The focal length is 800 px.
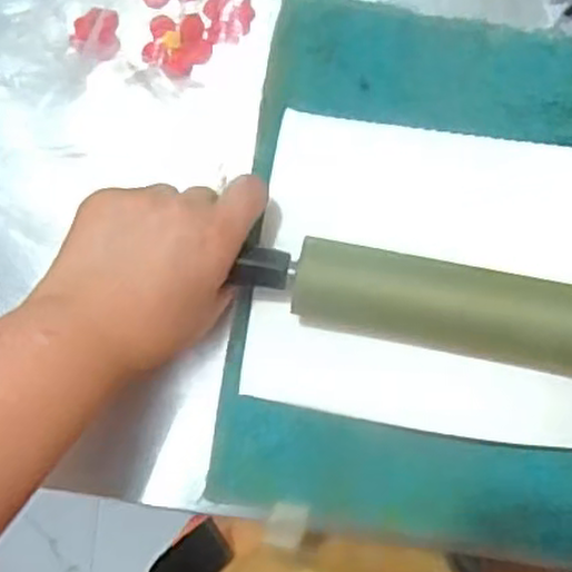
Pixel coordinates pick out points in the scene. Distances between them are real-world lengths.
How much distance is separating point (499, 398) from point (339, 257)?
0.449 feet

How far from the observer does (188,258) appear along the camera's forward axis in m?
0.36

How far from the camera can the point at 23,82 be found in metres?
0.44

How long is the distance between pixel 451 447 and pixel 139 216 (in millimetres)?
206

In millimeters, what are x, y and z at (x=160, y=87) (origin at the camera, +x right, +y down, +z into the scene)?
(-69, -109, 429)

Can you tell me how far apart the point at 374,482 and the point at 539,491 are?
0.08 m

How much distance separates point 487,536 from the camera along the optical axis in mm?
444

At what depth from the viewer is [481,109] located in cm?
43.8

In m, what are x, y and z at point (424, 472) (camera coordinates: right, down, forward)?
(0.073, 0.099, 0.439)

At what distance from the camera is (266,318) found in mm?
435

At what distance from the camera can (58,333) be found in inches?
12.88

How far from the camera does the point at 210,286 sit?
37.2cm

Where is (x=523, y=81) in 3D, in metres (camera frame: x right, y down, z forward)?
(0.127, -0.110, 0.431)

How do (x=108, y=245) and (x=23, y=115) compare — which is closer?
(x=108, y=245)

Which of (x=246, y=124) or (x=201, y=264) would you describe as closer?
(x=201, y=264)

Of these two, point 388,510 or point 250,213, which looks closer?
point 250,213

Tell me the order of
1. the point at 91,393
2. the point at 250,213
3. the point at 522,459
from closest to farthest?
the point at 91,393 < the point at 250,213 < the point at 522,459

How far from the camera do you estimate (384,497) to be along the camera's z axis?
44.5 centimetres

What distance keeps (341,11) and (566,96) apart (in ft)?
0.42

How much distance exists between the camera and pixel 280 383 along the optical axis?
438 mm

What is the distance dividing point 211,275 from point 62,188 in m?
0.13

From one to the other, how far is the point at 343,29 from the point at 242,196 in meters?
0.12

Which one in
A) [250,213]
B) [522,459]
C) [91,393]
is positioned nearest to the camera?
[91,393]
